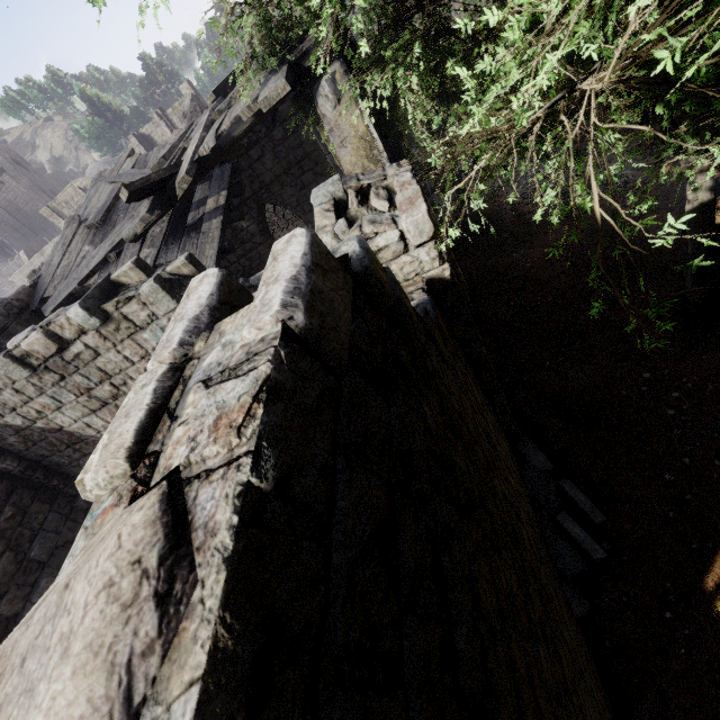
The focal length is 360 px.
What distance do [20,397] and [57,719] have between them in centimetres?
811

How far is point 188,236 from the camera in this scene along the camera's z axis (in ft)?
29.0

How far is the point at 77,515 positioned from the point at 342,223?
9.57 meters

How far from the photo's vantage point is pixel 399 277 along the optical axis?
4379 millimetres

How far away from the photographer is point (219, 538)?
28.9 inches

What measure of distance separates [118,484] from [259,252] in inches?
599

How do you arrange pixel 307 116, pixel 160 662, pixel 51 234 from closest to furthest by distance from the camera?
pixel 160 662 → pixel 307 116 → pixel 51 234

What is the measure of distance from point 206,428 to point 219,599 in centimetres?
48

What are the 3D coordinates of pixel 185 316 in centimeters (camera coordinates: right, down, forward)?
(-76, -19, 157)

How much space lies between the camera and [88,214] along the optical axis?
1098 cm

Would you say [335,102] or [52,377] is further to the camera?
[52,377]

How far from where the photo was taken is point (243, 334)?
1.23 meters

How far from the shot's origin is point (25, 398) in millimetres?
6473

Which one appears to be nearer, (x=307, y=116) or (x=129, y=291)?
(x=129, y=291)

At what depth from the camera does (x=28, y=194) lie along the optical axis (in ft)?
188

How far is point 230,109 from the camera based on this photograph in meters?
7.36

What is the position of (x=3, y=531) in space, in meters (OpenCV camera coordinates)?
(-7.34, 3.54, 7.43)

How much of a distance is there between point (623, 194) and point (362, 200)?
11655 millimetres

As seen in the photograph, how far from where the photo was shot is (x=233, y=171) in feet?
31.6

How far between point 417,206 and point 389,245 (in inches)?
19.9

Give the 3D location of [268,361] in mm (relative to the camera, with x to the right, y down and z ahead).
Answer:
(-272, 5, 1067)

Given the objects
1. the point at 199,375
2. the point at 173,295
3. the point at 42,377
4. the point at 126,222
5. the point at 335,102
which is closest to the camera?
the point at 199,375
